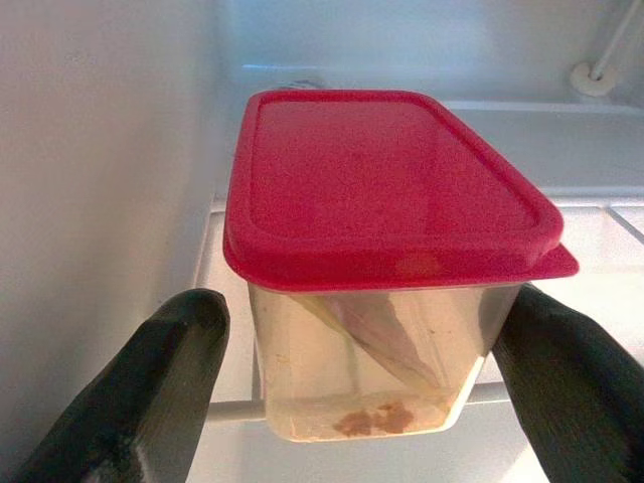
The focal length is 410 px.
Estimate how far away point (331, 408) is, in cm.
10.0
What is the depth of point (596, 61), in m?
0.303
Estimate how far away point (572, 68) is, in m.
0.304
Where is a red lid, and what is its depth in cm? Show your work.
Location: (363, 188)
Opposite edges: (229, 191), (538, 191)
Apparent size = 538 − 229 = 309 px
Physical size ≈ 6.6 cm
Depth = focal length × physical size / apparent size = 410 × 6.6 / 309 = 8.8 cm
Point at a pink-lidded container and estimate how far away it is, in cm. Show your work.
Location: (385, 236)
Opposite edges: (230, 265), (577, 265)
Apparent size = 577 − 230 = 347 px
Physical size ≈ 6.1 cm
Depth = focal length × physical size / apparent size = 410 × 6.1 / 347 = 7.2 cm
